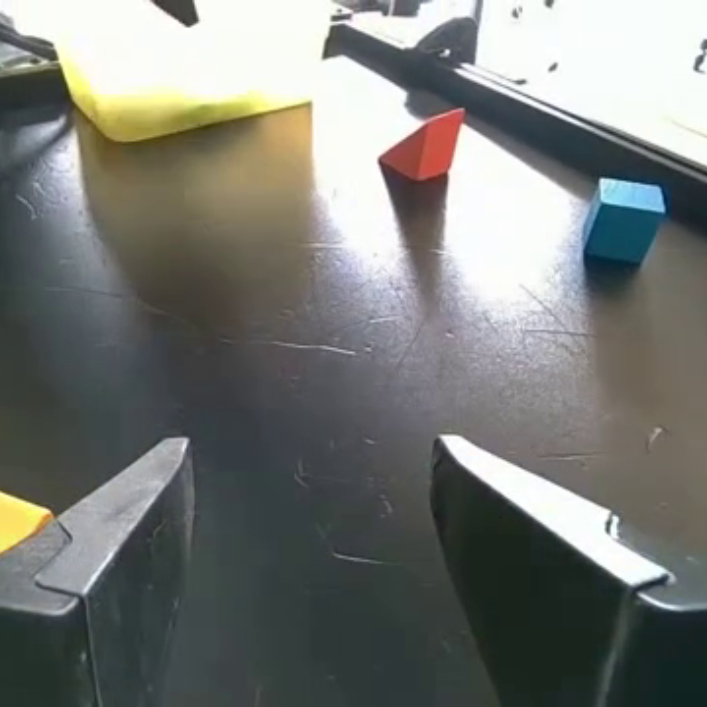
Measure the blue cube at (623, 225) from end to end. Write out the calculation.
Actual size ≈ 4.2 cm
Edges: (618, 262), (630, 180)
Size in pixels = √((630 - 618)² + (262 - 180)²) = 83 px
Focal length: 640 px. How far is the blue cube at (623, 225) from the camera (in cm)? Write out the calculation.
Depth = focal length · actual size / size in pixels = 640 · 4.2 / 83 = 32.4 cm
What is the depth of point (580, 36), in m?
3.281
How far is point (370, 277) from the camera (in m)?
0.322
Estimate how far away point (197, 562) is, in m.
0.204
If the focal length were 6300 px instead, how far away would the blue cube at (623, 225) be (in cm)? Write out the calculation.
Depth = focal length · actual size / size in pixels = 6300 · 4.2 / 83 = 318.8 cm
